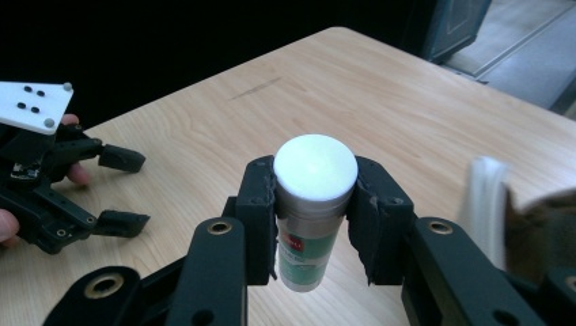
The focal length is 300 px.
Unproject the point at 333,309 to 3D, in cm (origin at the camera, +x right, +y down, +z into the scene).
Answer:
(3.4, 10.9, 21.9)

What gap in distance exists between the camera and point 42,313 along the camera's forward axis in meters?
0.227

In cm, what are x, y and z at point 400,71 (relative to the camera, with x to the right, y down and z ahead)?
(16.8, -13.7, 43.9)

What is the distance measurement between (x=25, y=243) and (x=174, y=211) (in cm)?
13.4

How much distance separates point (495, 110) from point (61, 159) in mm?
479

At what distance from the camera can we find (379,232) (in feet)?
0.245

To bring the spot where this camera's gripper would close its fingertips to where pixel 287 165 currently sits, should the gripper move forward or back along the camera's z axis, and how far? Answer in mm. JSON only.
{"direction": "back", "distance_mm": 22}

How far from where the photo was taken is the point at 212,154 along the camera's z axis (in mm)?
336

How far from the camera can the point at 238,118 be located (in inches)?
14.85

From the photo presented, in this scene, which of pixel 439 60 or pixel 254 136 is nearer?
pixel 254 136

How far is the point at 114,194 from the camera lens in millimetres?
302

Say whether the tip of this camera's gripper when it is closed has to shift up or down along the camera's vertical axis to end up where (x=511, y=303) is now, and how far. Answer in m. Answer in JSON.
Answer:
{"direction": "down", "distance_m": 0.017}

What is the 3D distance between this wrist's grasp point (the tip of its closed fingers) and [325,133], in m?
0.245

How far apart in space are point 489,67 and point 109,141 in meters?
1.901

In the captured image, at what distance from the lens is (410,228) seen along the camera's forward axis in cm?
7.4

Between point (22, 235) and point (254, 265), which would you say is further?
point (22, 235)

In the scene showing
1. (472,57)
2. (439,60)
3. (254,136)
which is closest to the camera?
(254,136)

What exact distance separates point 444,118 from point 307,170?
336 millimetres

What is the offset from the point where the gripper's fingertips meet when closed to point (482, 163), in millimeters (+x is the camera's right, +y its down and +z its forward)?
(113, -6, 70)

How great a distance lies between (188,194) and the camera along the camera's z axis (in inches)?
11.72

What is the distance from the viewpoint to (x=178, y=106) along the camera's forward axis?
401 millimetres

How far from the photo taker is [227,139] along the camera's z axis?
351 mm

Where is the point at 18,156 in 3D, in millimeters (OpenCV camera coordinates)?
(-186, -4, 202)

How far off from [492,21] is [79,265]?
2.575 metres

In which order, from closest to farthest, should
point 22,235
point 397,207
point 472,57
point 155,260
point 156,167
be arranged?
point 397,207 < point 22,235 < point 155,260 < point 156,167 < point 472,57

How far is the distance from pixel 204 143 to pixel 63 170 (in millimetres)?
138

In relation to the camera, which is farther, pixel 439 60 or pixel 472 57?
pixel 472 57
